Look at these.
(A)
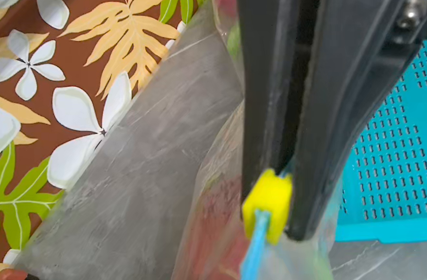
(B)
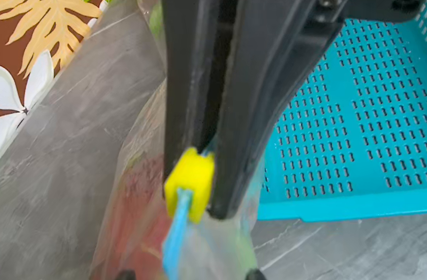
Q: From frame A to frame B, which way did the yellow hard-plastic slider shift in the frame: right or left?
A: Left
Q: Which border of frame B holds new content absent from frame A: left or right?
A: Right
